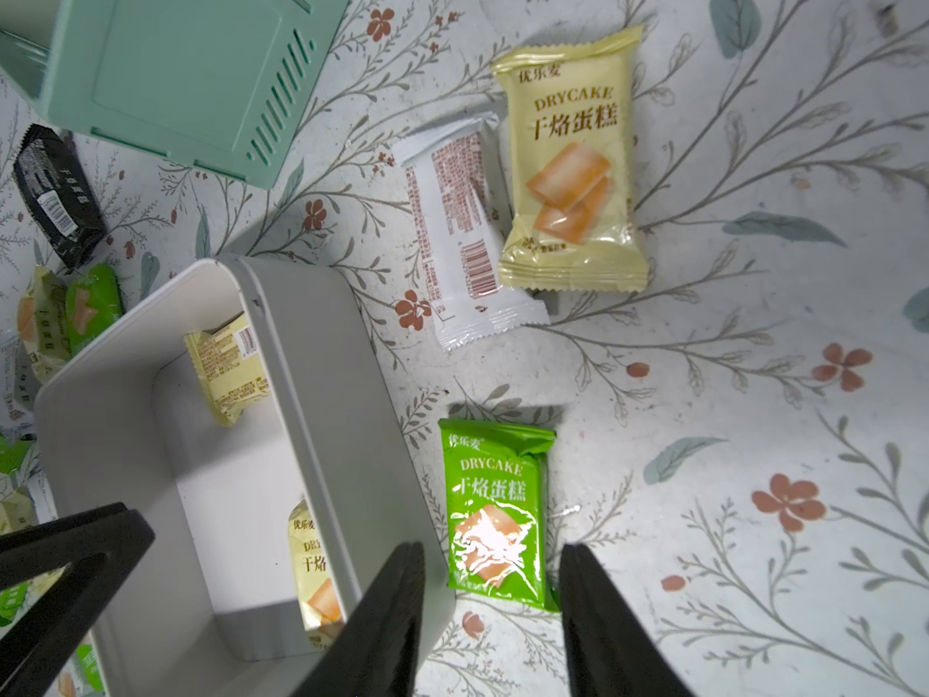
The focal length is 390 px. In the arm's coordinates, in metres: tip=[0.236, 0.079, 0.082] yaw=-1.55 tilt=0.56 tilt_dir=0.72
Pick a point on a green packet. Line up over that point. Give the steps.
Green packet: at (494, 456)
Where the gripper would land: (565, 461)
Error right in the picture: about -0.027 m
Error up in the picture: about 0.003 m
Picture right, in the arm's axes = (cos(yaw), sin(yaw)) = (cos(-1.55), sin(-1.55)) = (0.021, -1.000)
Picture up, in the arm's axes = (-sin(yaw), cos(yaw)) = (1.000, 0.021)
Move = error right * picture right + error up * picture up = -0.027 * (0.021, -1.000) + 0.003 * (1.000, 0.021) = (0.002, 0.027) m
Target = tip + move = (0.236, 0.079) + (0.002, 0.027) = (0.238, 0.106) m
Length of the move = sqrt(0.002^2 + 0.027^2) = 0.027 m
Lined up before the move (within 0.02 m)? 0.027 >= 0.02, so no
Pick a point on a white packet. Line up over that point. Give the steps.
White packet: at (448, 161)
Where the gripper would land: (565, 461)
Error right in the picture: about -0.047 m
Error up in the picture: about 0.117 m
Picture right, in the arm's axes = (cos(yaw), sin(yaw)) = (cos(-1.55), sin(-1.55)) = (0.021, -1.000)
Picture up, in the arm's axes = (-sin(yaw), cos(yaw)) = (1.000, 0.021)
Move = error right * picture right + error up * picture up = -0.047 * (0.021, -1.000) + 0.117 * (1.000, 0.021) = (0.116, 0.049) m
Target = tip + move = (0.236, 0.079) + (0.116, 0.049) = (0.352, 0.128) m
Length of the move = sqrt(0.116^2 + 0.049^2) = 0.126 m
Lined up before the move (within 0.02 m)? 0.126 >= 0.02, so no
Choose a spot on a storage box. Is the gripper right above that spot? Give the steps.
Storage box: at (200, 628)
Where the gripper would land: (565, 461)
Error right in the picture: about -0.227 m
Error up in the picture: about -0.126 m
Picture right, in the arm's axes = (cos(yaw), sin(yaw)) = (cos(-1.55), sin(-1.55)) = (0.021, -1.000)
Picture up, in the arm's axes = (-sin(yaw), cos(yaw)) = (1.000, 0.021)
Move = error right * picture right + error up * picture up = -0.227 * (0.021, -1.000) + (-0.126) * (1.000, 0.021) = (-0.131, 0.224) m
Target = tip + move = (0.236, 0.079) + (-0.131, 0.224) = (0.105, 0.303) m
Length of the move = sqrt((-0.131)^2 + 0.224^2) = 0.259 m
Lined up (within 0.02 m)? 0.259 >= 0.02, so no
